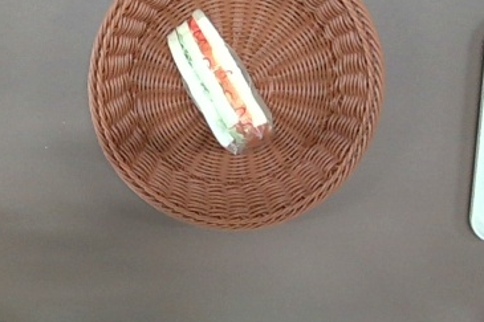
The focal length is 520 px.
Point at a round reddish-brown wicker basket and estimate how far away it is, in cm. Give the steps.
Pixel: (297, 27)
Endpoints: (89, 82), (382, 82)
Size in the image = 382 - 89 = 293 px
Real size ≈ 29.0 cm
Distance = focal length · real size / size in the image = 520 · 29.0 / 293 = 51.5 cm
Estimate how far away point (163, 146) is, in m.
0.571
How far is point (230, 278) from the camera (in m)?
0.629
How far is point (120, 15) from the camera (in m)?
0.489
